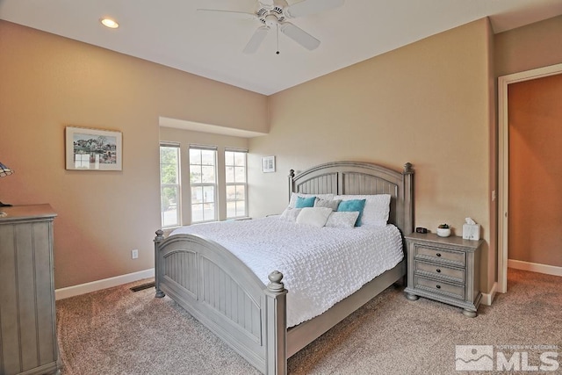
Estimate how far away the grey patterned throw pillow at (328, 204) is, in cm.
354.5
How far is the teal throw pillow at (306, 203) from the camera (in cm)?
384.6
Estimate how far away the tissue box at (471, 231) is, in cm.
279.8
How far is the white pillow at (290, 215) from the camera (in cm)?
369.5
